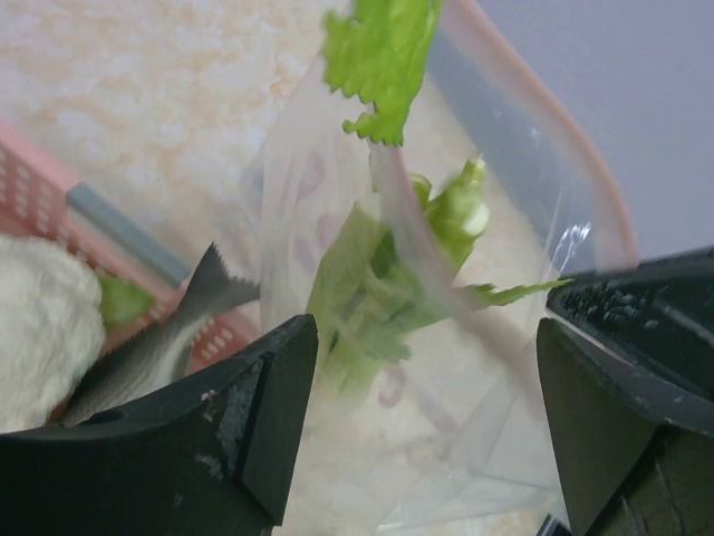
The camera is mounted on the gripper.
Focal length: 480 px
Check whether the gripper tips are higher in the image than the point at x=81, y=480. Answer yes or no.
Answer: Yes
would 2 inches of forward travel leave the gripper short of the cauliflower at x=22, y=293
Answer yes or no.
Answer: Yes
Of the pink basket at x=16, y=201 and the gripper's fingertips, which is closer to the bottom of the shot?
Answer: The gripper's fingertips
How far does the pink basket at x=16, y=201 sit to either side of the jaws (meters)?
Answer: 0.253 meters left
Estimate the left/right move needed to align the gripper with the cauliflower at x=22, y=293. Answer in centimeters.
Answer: 20.2 centimeters left
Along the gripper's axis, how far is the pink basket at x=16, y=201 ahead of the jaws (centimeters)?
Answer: Approx. 14.0 centimeters
